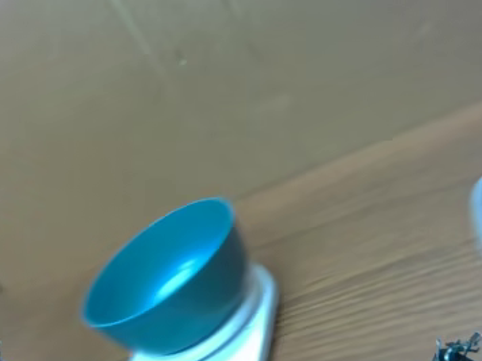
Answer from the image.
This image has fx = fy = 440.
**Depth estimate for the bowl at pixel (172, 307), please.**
332 millimeters

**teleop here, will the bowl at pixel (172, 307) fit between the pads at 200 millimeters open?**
yes

